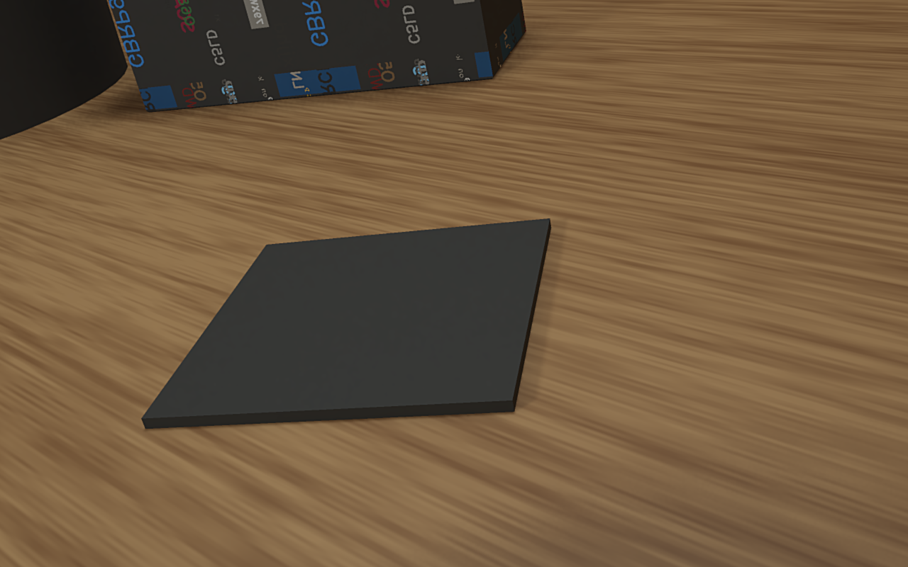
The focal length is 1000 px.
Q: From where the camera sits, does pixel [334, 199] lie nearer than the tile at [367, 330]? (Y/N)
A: N
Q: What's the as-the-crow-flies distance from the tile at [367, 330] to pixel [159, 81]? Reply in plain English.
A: The actual distance between the tile at [367, 330] and pixel [159, 81] is close to 26.0 centimeters.
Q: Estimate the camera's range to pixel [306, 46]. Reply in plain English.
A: Looking through the camera, pixel [306, 46] is about 42.5 centimeters away.
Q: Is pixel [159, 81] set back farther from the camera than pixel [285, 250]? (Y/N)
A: Y
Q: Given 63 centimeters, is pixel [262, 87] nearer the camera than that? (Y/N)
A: Y
